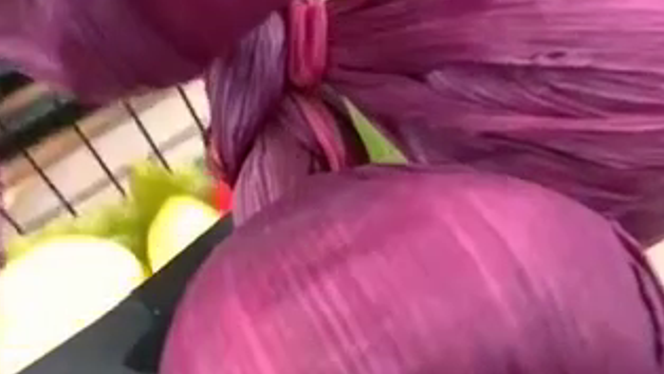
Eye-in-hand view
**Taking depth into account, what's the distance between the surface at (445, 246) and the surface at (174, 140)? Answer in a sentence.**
The actual distance between the surface at (445, 246) and the surface at (174, 140) is close to 34.7cm.

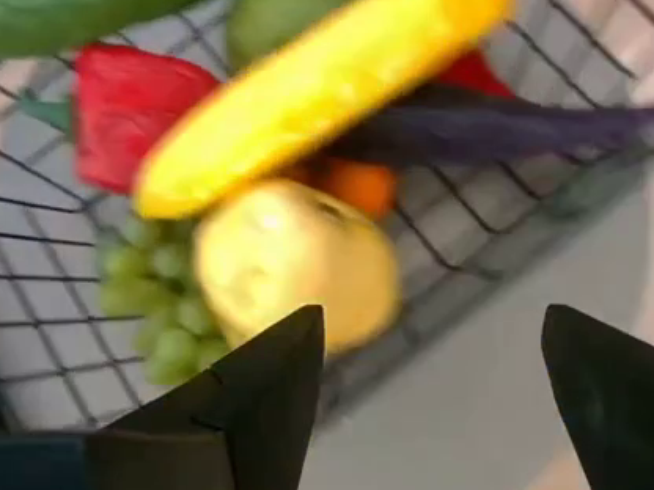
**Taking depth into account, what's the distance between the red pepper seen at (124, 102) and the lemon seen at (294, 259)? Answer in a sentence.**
The actual distance between the red pepper seen at (124, 102) and the lemon seen at (294, 259) is close to 10.6cm.

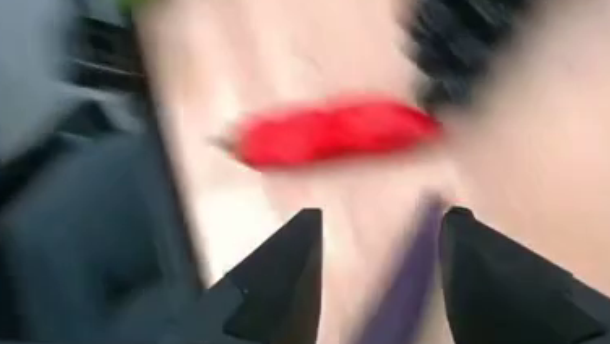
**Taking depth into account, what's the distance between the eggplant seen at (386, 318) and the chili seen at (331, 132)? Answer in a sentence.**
The actual distance between the eggplant seen at (386, 318) and the chili seen at (331, 132) is close to 10.2cm.

